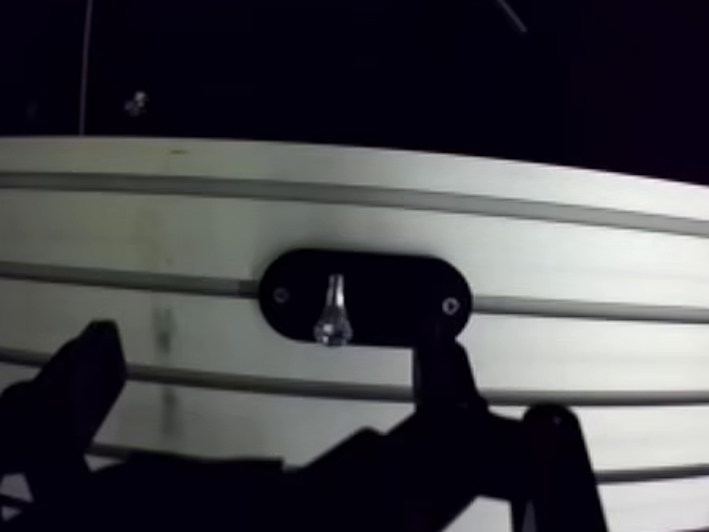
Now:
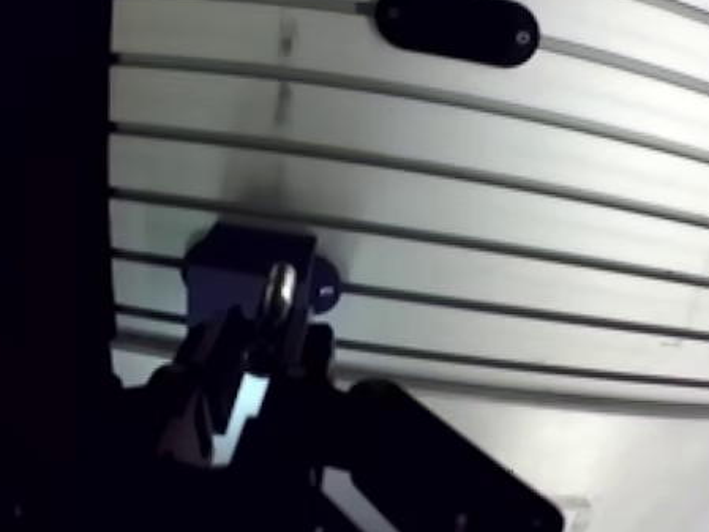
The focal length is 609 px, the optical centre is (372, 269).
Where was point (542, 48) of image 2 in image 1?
[477, 311]
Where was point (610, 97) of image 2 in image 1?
[573, 356]
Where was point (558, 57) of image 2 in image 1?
[501, 320]
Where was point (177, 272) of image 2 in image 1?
out of view
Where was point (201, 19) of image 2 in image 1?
[65, 309]
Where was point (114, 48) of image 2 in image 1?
out of view
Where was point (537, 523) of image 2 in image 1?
on the gripper
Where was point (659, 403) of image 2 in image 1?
out of view
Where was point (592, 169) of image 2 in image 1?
hidden
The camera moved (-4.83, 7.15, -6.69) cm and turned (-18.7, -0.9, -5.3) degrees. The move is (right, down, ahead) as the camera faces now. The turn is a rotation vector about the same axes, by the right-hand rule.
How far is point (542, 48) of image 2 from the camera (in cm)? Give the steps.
Match in image 1: (477, 311)
Lens distortion: too large to triangulate
Depth ≈ 36.8 cm
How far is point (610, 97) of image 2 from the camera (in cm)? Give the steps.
Match in image 1: (573, 356)
Lens distortion: too large to triangulate
Depth ≈ 37.7 cm
